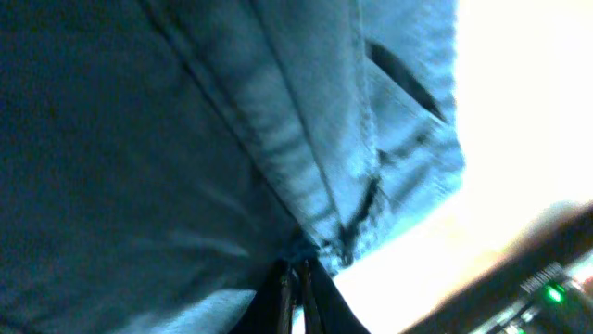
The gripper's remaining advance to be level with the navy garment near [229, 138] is 0.016 meters.
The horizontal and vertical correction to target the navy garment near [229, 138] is 0.020 meters left and 0.040 meters up.
